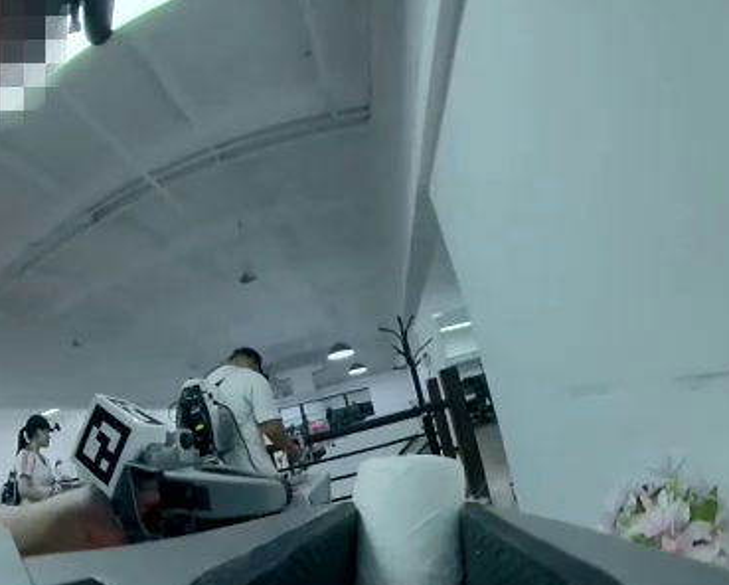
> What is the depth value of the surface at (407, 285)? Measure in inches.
The surface at (407, 285) sits about 116.3in away.
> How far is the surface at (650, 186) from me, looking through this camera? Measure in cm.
Around 32.8cm.
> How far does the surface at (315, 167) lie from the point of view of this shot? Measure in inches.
Approximately 125.5in.
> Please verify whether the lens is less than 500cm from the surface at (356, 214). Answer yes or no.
yes
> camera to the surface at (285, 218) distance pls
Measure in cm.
I'd say 386.2cm.
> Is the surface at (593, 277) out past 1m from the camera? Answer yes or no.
no
